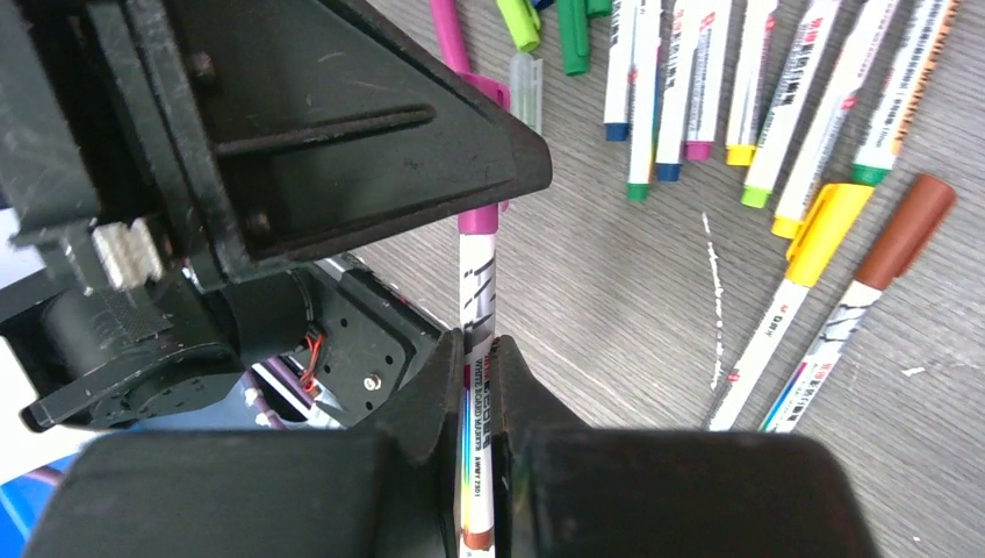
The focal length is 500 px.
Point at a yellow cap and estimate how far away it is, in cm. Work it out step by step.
Pixel: (842, 198)
Edge pixels: (791, 280), (851, 184)
Span in pixels = sqrt((851 - 791)**2 + (280 - 184)**2) = 113 px
Real span ~ 4.0 cm
Distance from the camera = focal length * real span / span in pixels = 500 * 4.0 / 113 = 17.7 cm
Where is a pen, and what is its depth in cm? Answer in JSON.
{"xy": [928, 202], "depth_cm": 17.1}
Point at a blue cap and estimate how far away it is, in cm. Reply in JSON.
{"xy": [617, 130], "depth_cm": 21.5}
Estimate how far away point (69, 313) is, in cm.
21.8
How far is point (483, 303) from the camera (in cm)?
13.1
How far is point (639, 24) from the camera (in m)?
0.203
